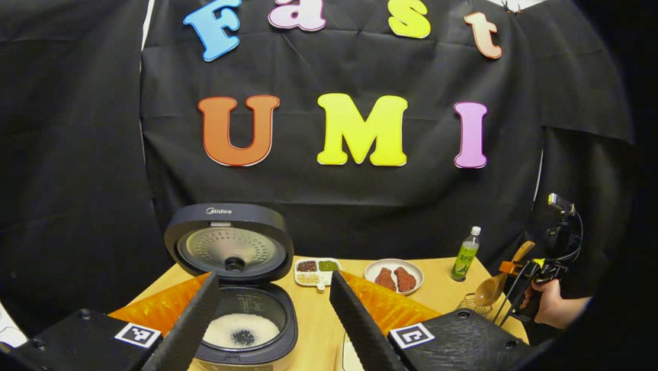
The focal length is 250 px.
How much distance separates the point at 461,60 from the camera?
77.2 centimetres

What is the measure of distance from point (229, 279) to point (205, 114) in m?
0.71

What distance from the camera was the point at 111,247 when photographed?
0.63 meters

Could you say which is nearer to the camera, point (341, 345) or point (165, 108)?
point (341, 345)

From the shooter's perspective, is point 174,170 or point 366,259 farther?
point 366,259

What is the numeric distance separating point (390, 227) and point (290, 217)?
1.306 feet

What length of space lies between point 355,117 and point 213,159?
0.56 metres

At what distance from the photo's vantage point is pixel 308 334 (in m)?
0.45

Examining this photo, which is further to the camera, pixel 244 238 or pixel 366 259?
pixel 366 259

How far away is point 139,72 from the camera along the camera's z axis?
0.66m

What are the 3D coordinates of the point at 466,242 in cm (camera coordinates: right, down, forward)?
(42.2, 19.6, 63.5)

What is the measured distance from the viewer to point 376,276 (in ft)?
2.26

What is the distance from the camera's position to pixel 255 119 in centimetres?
83.1

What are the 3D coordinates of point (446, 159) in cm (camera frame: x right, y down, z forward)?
(46.3, -10.6, 86.8)

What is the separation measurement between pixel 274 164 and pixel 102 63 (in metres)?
0.83

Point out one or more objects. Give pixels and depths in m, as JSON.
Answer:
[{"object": "open rice cooker", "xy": [239, 298], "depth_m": 0.446}]

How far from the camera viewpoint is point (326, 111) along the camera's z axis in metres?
0.83

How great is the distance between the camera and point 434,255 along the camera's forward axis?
941mm
